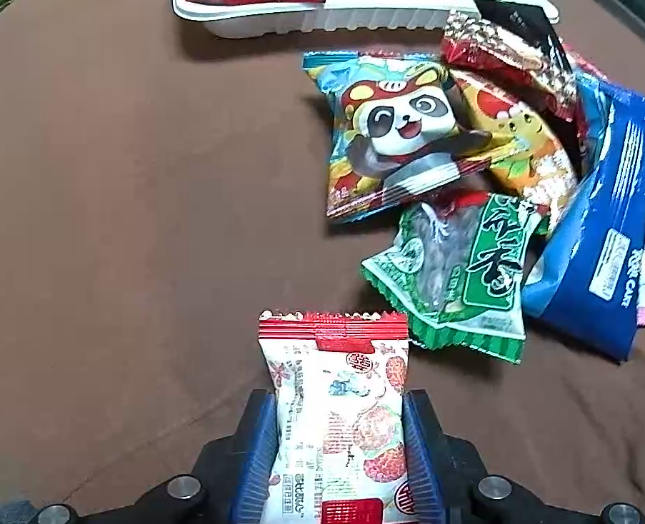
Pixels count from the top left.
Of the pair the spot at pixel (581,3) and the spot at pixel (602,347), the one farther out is the spot at pixel (581,3).
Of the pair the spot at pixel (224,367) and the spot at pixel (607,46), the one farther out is the spot at pixel (607,46).
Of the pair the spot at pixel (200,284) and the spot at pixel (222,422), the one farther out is the spot at pixel (200,284).
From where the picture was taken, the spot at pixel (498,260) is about 0.138m away.
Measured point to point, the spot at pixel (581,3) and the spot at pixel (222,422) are 0.514m apart.
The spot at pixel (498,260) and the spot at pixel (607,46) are 0.335m apart.
